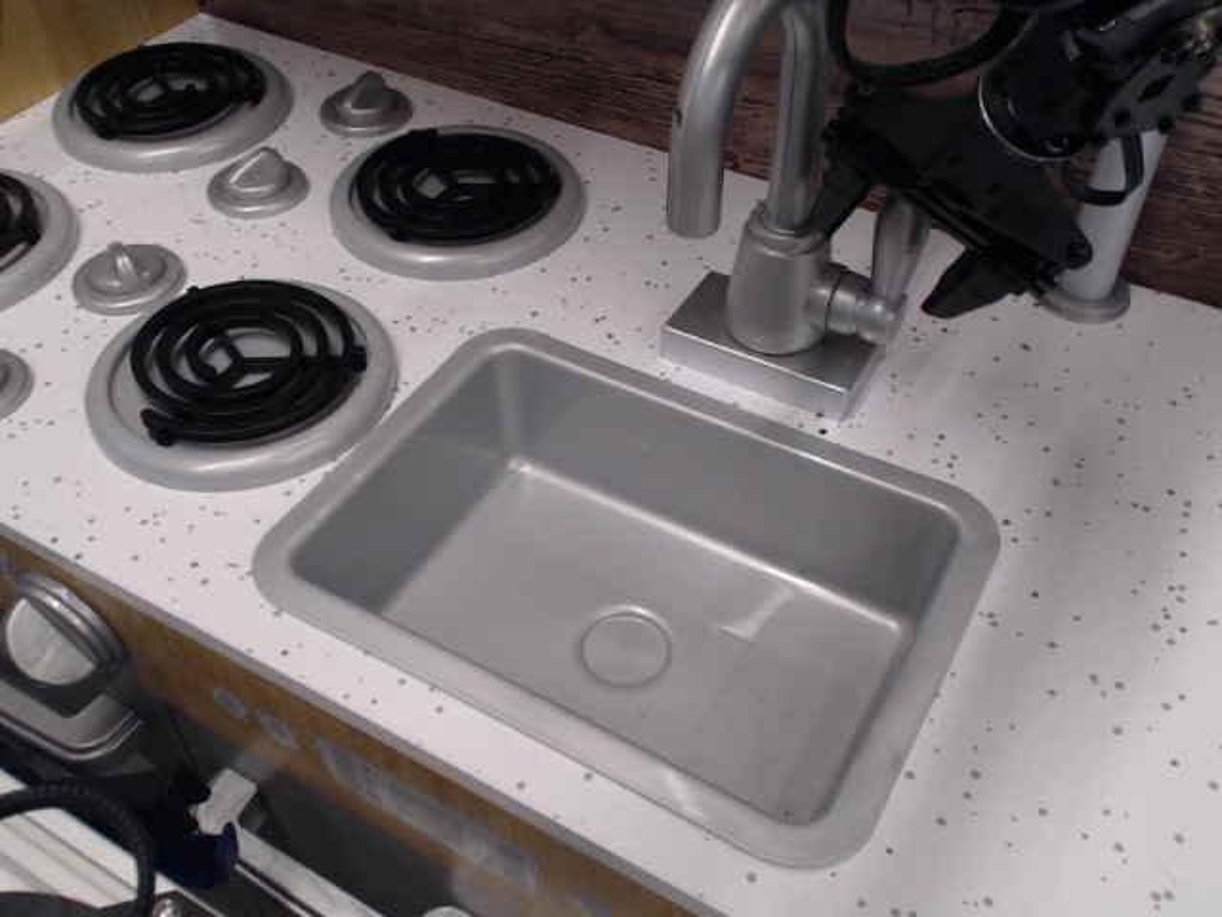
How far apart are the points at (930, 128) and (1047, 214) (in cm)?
5.1
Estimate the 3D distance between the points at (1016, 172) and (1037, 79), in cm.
3.8
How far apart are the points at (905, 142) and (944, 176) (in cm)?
1.8
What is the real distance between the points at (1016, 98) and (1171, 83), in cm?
4.7
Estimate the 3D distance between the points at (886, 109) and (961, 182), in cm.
3.7
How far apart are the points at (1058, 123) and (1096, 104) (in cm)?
1.1
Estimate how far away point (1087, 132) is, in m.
0.348
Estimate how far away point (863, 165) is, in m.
0.415
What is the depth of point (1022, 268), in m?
0.415
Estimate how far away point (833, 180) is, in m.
0.430
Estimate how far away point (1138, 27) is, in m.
0.293
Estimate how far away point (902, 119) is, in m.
0.403
